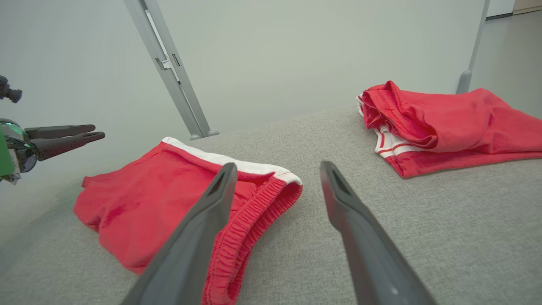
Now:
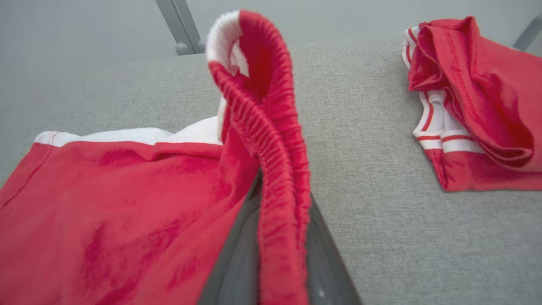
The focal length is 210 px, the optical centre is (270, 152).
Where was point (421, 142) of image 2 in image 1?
[381, 154]
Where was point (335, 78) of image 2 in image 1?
[317, 131]
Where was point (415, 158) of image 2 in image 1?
[380, 164]
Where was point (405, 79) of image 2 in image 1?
[363, 124]
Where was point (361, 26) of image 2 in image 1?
[333, 104]
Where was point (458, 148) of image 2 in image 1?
[402, 150]
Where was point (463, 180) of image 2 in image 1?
[411, 168]
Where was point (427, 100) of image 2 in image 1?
[380, 131]
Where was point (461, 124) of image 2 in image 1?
[400, 137]
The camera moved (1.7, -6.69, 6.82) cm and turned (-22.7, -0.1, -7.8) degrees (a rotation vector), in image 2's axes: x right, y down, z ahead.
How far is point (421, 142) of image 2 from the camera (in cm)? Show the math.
Same point in image 1: (381, 154)
Lens distortion: small
Corrected for the turn = (381, 154) rotated by (22.7, 0.1, 7.8) degrees = (393, 84)
Parallax in y = 84 - 142 = -58 px
Pixels from centre = 84 - 152 = -68 px
Depth = (focal length × move down - pixels from centre × move ahead) / parallax = (210 × (-6.69) - (-68) × 6.82) / (-58) = (-1404.9 - (-463.76)) / (-58) = -941.14 / (-58) = 16.2 cm
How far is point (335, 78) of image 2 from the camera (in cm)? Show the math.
Same point in image 1: (317, 131)
Lens distortion: small
Corrected for the turn = (317, 131) rotated by (22.7, 0.1, 7.8) degrees = (332, 47)
Parallax in y = 47 - 78 = -31 px
Pixels from centre = 47 - 152 = -105 px
Depth = (focal length × move down - pixels from centre × move ahead) / parallax = (210 × (-6.69) - (-105) × 6.82) / (-31) = (-1404.9 - (-716.1)) / (-31) = -688.8 / (-31) = 22.2 cm
